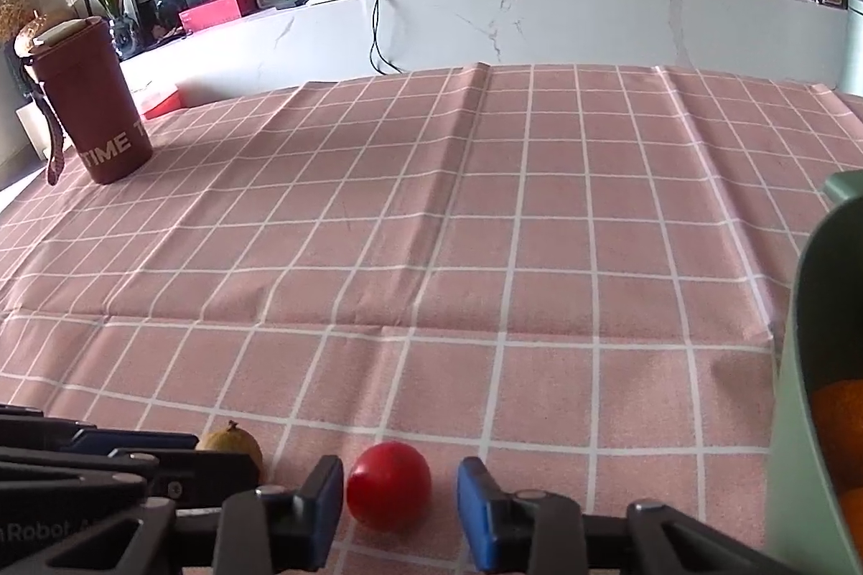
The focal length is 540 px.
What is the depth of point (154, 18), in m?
1.804
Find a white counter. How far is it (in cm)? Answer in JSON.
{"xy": [554, 16], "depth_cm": 132.8}
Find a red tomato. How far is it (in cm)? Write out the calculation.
Position in the image: (389, 486)
Endpoints: (386, 533), (391, 440)
Apparent size = sqrt((391 - 386)^2 + (533 - 440)^2) = 93 px
Real size: about 3.0 cm
Distance from the camera = focal length * real size / apparent size = 540 * 3.0 / 93 = 17.4 cm
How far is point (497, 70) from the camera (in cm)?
44.5
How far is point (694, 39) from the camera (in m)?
1.249
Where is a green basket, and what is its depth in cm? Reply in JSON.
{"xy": [798, 432], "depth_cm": 8.6}
